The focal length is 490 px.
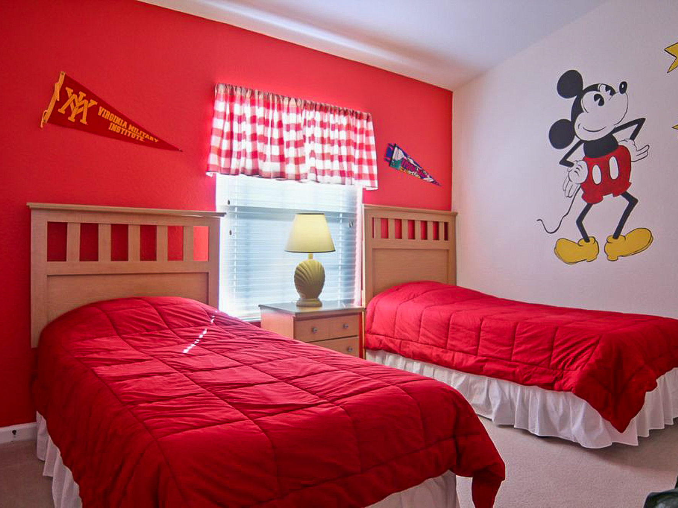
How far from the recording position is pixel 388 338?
11.2 ft

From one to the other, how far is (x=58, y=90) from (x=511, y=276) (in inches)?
133

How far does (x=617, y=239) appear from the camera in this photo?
3325 mm

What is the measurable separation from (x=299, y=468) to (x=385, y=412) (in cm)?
33

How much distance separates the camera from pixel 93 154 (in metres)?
2.72

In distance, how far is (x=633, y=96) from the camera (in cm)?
324

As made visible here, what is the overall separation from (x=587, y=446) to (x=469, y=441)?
1.09 metres

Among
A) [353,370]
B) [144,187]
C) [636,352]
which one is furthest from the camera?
[144,187]

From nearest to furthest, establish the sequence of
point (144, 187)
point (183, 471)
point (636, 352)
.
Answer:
point (183, 471)
point (636, 352)
point (144, 187)

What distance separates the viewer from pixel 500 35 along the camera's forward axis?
3644 mm

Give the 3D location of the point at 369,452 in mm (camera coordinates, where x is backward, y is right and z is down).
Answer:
(-1346, 83, 546)

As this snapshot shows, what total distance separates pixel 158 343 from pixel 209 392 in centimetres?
79

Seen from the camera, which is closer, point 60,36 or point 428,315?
point 60,36

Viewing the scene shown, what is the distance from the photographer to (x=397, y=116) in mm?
4097

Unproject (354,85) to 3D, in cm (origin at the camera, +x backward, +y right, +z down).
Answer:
(-382, 12, -131)

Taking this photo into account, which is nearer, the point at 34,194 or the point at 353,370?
the point at 353,370

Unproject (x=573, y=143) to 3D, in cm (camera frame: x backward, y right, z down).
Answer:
(-358, 170, -81)

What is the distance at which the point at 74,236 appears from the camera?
2594 mm

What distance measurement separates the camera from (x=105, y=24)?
2.74 meters

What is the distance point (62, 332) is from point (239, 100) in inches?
68.9

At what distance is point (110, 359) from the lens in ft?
6.02

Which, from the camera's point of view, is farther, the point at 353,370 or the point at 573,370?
the point at 573,370

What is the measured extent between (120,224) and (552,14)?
3185 millimetres
